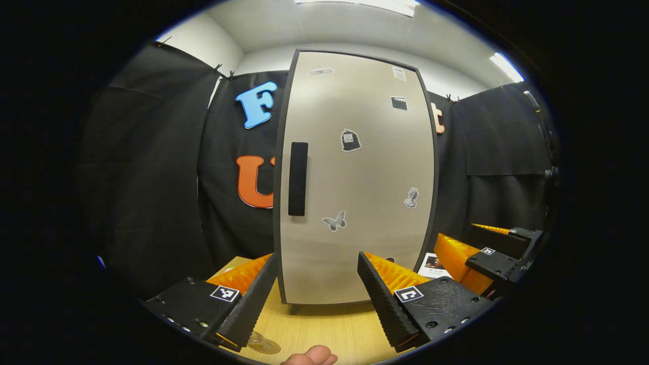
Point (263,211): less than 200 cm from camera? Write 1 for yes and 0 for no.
1
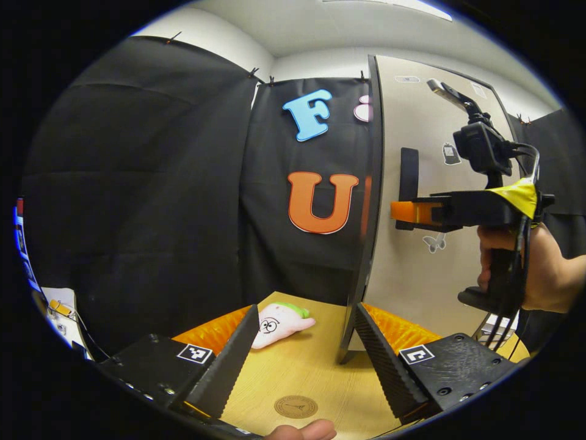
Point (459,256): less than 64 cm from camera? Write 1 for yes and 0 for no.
1
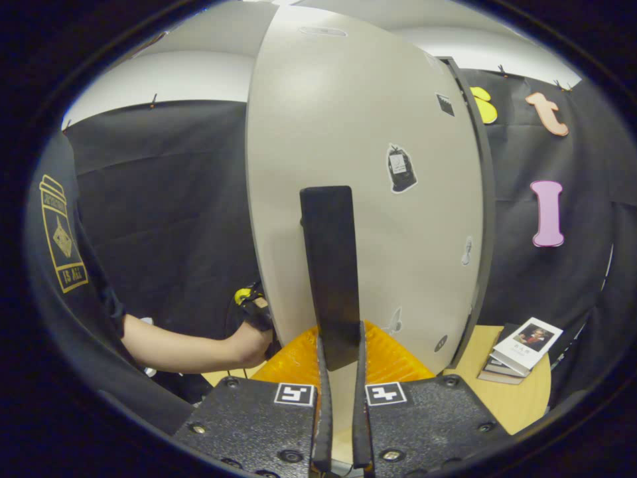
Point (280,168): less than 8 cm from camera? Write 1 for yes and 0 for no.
0
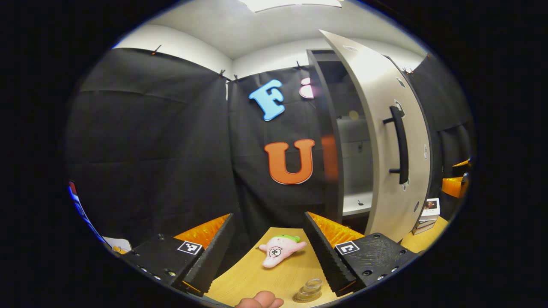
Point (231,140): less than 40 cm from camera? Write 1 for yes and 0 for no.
0
